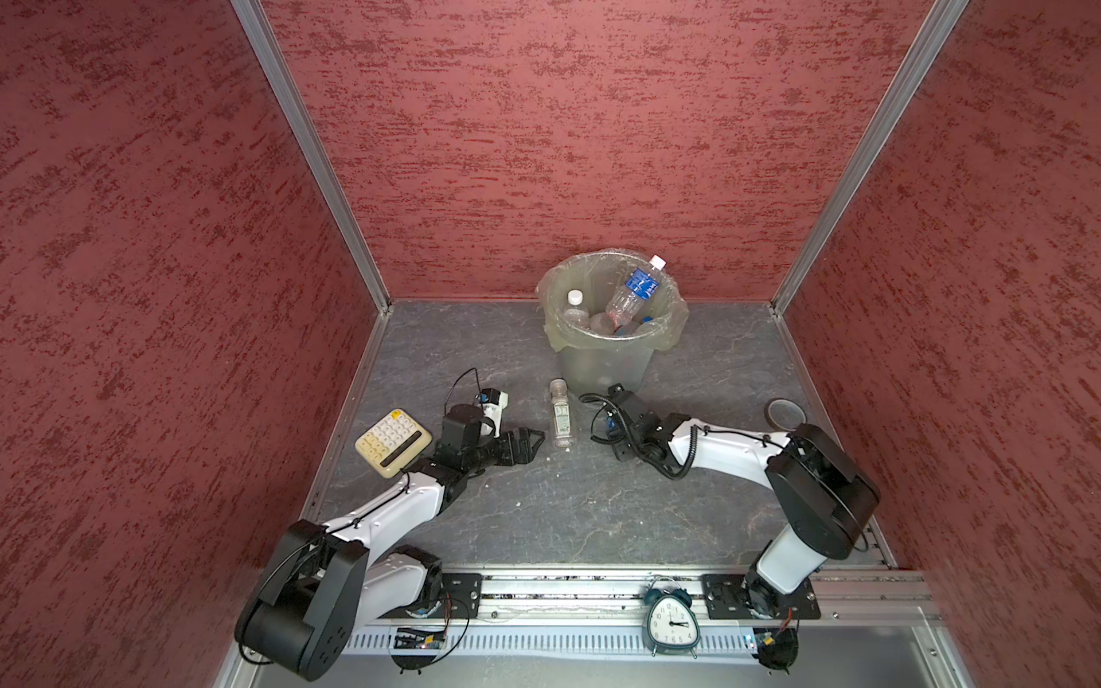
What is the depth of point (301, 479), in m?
0.912
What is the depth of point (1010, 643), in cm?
63.0
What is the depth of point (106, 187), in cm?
51.0
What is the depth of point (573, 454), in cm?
93.7
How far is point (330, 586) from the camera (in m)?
0.420
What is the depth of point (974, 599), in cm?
68.2
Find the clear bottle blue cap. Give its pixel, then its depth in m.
(625, 332), 0.944 m
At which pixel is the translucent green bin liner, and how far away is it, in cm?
(592, 301), 103.0 cm
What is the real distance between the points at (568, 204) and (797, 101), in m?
0.512
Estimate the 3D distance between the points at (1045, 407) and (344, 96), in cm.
128.5
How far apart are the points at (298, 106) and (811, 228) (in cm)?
120.7
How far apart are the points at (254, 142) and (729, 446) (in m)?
0.961
